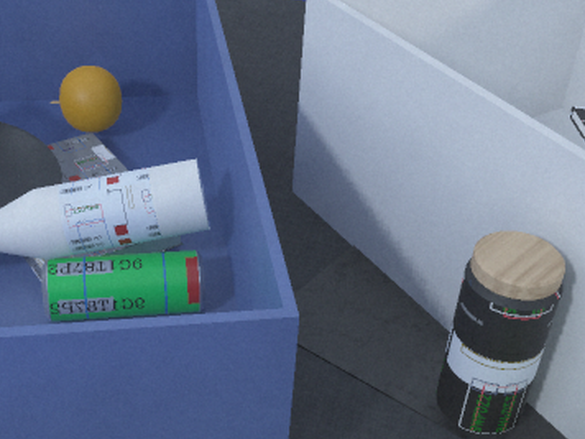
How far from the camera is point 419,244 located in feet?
2.538

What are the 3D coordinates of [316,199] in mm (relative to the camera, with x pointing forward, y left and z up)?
(901, -24, 20)

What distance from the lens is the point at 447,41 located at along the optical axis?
937 millimetres

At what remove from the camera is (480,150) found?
0.676 m

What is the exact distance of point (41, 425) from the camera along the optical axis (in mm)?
543

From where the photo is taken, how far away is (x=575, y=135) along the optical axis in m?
1.062

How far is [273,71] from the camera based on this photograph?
3.803 ft

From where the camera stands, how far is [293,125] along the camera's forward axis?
41.30 inches

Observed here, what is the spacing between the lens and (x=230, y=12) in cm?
130.5

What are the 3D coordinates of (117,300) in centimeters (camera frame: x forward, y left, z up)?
(72.8, 14.5, -6.7)

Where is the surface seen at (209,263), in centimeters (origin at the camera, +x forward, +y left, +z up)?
(82.6, 7.8, -4.2)

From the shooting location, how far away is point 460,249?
72.8 centimetres
